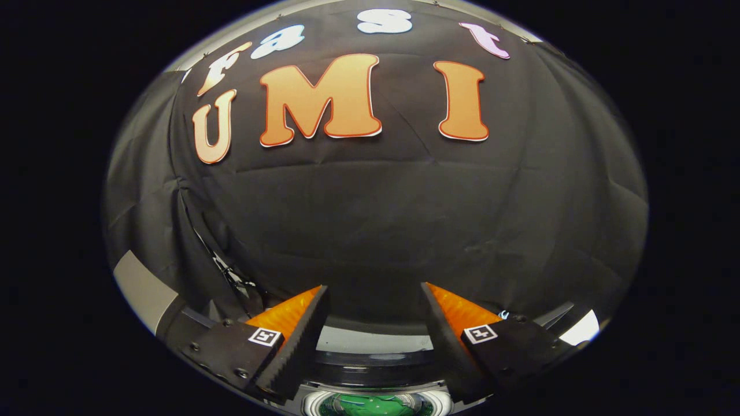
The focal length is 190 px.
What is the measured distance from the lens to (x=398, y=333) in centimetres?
74.4

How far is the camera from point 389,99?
42.4cm

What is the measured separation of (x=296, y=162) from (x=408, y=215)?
1.256ft

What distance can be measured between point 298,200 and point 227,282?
798 mm

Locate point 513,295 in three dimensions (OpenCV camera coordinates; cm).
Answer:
(74.9, 52.3, 68.6)

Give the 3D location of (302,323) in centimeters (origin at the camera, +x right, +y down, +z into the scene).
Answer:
(-4.3, 7.6, 8.4)

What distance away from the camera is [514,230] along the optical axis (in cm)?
55.9

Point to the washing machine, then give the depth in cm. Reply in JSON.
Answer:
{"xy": [376, 340], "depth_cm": 67.8}

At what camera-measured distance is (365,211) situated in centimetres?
55.5

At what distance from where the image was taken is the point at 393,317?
2.495 feet

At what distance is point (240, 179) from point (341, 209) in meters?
0.398

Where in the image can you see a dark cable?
(231, 277)

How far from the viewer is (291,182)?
20.69 inches

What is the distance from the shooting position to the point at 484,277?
0.650 meters

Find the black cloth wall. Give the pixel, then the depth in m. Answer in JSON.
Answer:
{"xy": [376, 219], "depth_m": 0.564}

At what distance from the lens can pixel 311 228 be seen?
590mm

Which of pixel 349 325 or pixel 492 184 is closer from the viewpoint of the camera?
pixel 492 184

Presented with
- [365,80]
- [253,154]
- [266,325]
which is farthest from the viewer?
[253,154]

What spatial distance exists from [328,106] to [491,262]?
2.785 ft

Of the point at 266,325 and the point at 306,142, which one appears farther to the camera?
the point at 306,142
